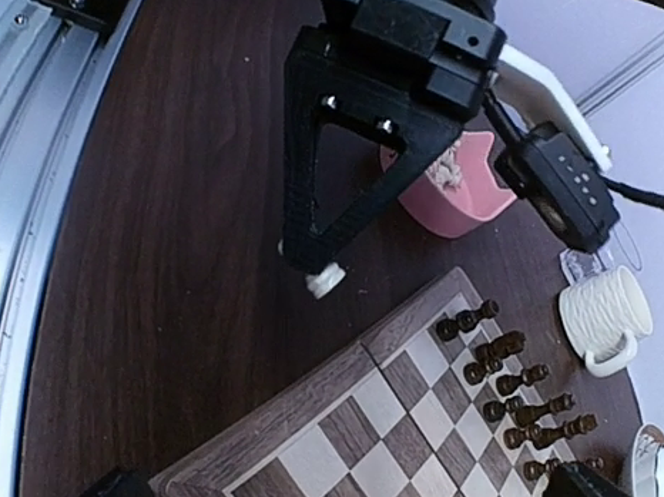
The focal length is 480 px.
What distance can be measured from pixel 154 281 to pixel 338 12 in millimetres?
168

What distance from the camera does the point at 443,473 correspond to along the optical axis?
0.265 m

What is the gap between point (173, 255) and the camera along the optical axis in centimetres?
25.8

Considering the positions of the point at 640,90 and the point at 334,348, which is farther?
the point at 640,90

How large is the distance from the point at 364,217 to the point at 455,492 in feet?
0.637

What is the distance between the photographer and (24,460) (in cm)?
16.2

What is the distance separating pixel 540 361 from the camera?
0.445 meters

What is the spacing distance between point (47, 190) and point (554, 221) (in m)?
0.245

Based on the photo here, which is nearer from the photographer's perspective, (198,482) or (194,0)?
(198,482)

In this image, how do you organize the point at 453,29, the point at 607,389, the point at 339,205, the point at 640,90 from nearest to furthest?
the point at 453,29 → the point at 339,205 → the point at 607,389 → the point at 640,90

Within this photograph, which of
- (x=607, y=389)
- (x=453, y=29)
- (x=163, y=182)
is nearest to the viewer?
(x=453, y=29)

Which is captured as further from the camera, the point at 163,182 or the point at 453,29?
the point at 163,182

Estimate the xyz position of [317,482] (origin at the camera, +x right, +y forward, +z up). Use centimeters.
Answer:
(-0.8, 21.5, -11.3)

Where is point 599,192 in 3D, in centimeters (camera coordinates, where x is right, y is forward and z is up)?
(10.0, 16.2, 2.1)

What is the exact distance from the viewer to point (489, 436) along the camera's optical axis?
30.6 centimetres

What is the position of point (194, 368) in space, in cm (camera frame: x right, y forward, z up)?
(-7.0, 23.5, -6.1)

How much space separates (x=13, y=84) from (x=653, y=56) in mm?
914

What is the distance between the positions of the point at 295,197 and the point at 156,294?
111mm

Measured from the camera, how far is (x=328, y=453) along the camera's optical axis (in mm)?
228

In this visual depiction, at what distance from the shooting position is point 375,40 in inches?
5.39

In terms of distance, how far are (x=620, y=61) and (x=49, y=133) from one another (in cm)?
87.7

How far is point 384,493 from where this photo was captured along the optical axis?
0.234 metres

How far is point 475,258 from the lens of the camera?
17.90 inches
